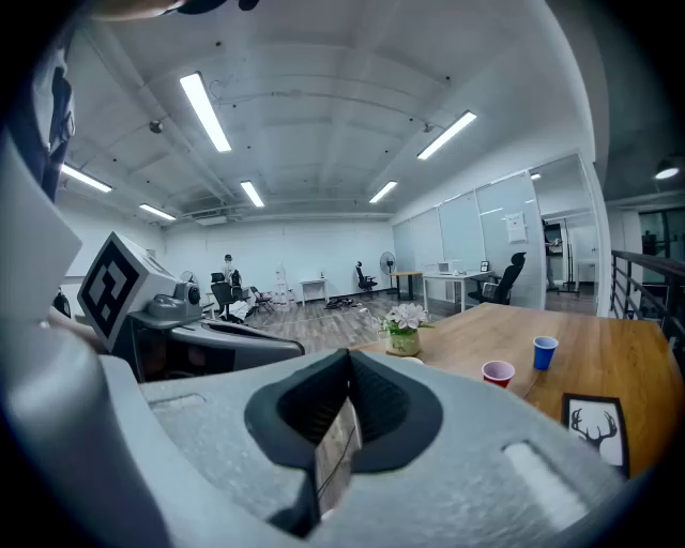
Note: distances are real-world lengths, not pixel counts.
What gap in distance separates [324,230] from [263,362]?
551.9 centimetres

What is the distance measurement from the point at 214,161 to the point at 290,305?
4234 mm

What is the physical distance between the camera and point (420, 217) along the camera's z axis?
434.5cm

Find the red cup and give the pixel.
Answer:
[498,373]

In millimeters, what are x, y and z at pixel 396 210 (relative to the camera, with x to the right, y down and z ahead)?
(1775, -2141, 5425)

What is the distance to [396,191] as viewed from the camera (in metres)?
5.14

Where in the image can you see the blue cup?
[545, 351]

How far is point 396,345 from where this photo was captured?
0.54 metres

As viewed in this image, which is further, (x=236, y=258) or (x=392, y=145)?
(x=236, y=258)

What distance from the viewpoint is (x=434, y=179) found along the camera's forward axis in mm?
3571

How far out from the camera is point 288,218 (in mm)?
5125

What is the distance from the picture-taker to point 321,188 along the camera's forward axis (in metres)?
4.99

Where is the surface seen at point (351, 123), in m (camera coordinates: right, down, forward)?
(0.097, -2.873, 2.520)

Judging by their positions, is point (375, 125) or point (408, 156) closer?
point (375, 125)

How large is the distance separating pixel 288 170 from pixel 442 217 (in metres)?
4.15

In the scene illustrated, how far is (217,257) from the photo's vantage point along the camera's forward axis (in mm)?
4499

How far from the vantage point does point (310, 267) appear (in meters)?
5.20

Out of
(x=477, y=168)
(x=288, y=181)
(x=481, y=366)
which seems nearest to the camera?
(x=481, y=366)

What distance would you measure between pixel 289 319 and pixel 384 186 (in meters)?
3.84
